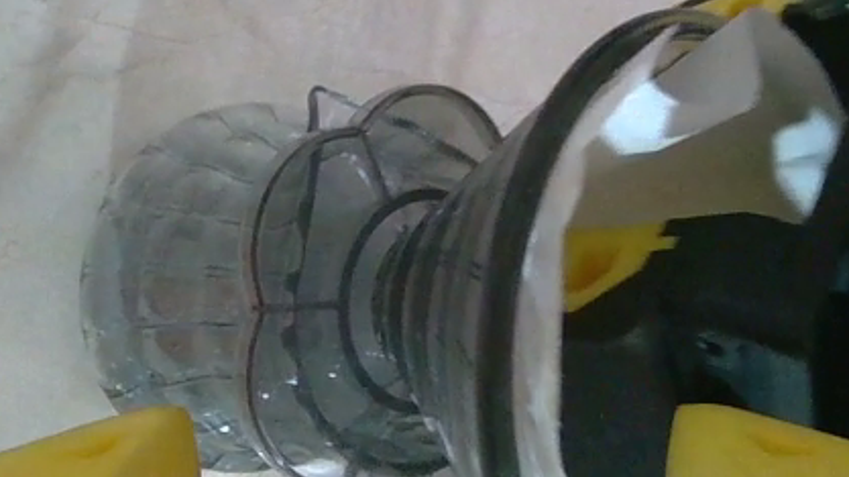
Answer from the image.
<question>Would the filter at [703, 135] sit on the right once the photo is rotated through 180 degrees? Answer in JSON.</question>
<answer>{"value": "no"}</answer>
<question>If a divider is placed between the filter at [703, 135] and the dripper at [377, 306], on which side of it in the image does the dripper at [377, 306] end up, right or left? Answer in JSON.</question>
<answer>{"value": "left"}</answer>
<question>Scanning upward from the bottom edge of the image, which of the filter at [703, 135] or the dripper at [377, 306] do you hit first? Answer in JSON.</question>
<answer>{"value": "the dripper"}</answer>
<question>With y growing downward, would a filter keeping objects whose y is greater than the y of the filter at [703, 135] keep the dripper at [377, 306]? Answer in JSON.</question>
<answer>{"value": "yes"}</answer>
